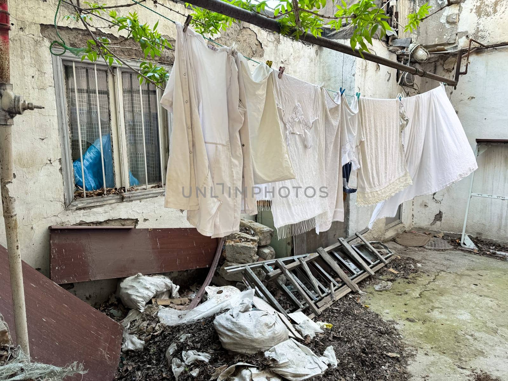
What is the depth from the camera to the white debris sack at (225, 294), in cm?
313.5
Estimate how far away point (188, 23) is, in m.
1.47
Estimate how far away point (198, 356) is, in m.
2.35
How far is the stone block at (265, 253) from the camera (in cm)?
394.3
